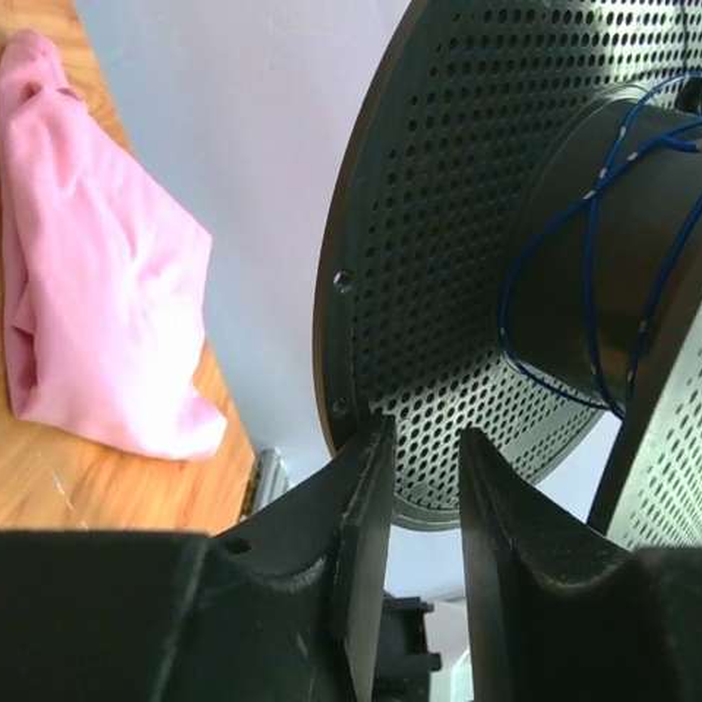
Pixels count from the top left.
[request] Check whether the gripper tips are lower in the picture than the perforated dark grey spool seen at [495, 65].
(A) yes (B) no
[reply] A
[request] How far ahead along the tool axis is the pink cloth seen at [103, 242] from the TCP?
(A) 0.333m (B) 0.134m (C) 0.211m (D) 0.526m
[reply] C
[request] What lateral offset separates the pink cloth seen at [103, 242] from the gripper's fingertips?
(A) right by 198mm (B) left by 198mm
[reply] B
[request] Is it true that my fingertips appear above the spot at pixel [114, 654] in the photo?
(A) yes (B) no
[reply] A
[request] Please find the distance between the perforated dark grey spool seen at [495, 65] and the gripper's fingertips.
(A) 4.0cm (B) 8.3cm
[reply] B
